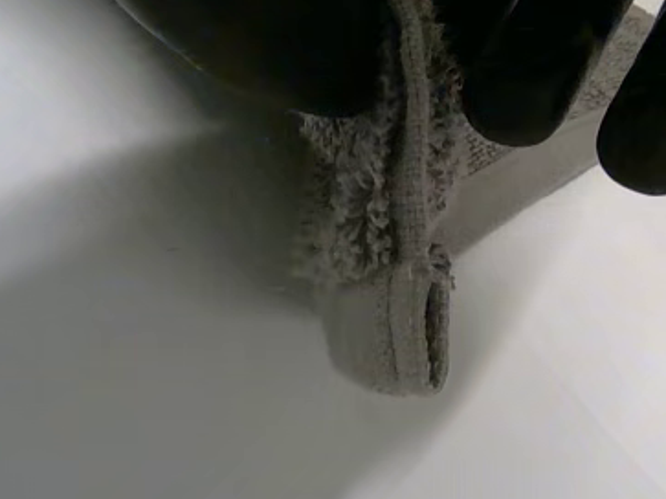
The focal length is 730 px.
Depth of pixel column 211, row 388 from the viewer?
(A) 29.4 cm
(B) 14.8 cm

B

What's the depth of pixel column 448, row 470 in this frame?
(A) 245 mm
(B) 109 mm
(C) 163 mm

C

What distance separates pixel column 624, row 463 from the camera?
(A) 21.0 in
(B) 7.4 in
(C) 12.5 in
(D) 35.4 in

B

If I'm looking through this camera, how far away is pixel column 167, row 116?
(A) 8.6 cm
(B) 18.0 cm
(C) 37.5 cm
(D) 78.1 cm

B

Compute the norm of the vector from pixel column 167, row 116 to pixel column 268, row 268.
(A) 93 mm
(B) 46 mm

B

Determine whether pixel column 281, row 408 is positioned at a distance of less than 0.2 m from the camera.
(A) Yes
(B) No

A

